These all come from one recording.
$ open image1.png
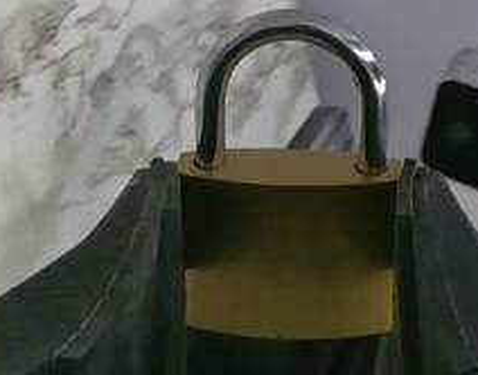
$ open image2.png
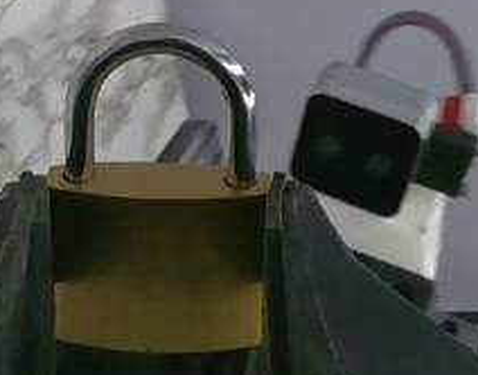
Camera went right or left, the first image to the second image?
Right.

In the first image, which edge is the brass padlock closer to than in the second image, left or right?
Right.

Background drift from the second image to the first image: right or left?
Right.

